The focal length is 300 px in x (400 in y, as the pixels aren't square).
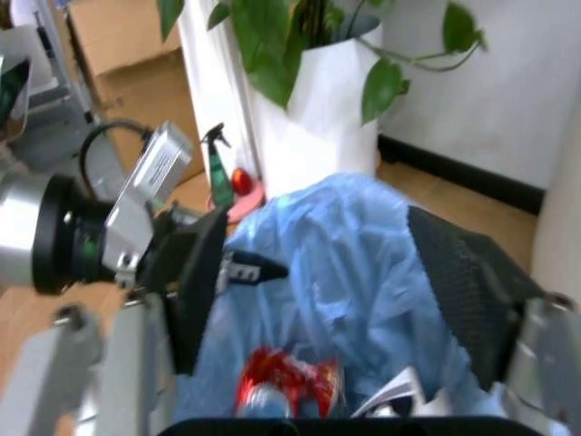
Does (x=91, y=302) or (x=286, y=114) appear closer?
(x=286, y=114)

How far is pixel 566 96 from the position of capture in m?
0.67

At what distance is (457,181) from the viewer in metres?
0.94

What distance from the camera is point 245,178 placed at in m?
1.08

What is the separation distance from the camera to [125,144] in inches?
43.08

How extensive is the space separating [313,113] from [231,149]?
0.46 metres

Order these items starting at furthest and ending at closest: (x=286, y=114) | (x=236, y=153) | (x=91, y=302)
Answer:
(x=236, y=153), (x=91, y=302), (x=286, y=114)

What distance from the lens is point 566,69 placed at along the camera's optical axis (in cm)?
66.2

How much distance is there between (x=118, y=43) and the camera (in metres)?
0.95

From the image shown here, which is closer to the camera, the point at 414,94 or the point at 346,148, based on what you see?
the point at 346,148

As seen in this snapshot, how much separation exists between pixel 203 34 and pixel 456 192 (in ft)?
2.94

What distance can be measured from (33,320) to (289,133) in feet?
2.80

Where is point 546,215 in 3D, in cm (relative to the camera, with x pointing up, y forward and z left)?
(0.3, 41.2, -37.0)

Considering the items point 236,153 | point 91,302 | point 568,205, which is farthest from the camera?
point 236,153

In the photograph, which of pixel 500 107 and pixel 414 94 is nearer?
pixel 500 107

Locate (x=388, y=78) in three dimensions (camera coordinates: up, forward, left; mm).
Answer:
(184, 509, -178)

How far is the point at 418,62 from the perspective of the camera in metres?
0.92

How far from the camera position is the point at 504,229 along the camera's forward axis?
78.4 centimetres

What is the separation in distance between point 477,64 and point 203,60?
832 millimetres

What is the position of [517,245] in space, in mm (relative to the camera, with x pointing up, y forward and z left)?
(-52, 739, -590)

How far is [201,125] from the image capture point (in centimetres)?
108.2

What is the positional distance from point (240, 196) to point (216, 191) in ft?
0.32

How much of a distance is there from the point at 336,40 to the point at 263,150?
282 mm
